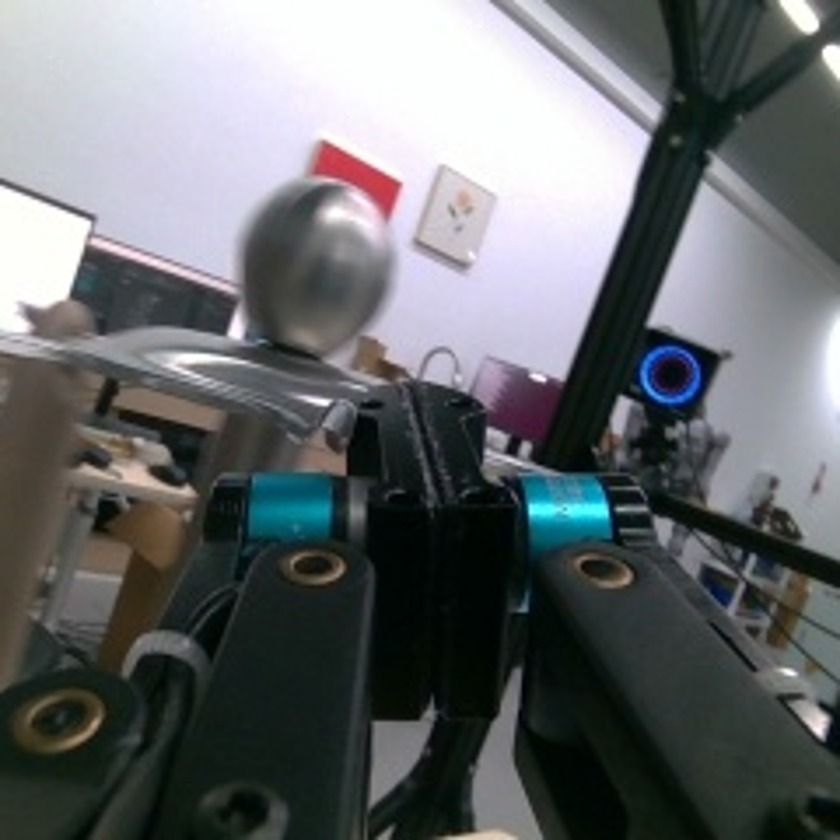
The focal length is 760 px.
Input: I'm about to grab the ball at <316, 264>. How wide is it?
Output: The width of the ball at <316, 264> is 30 mm.
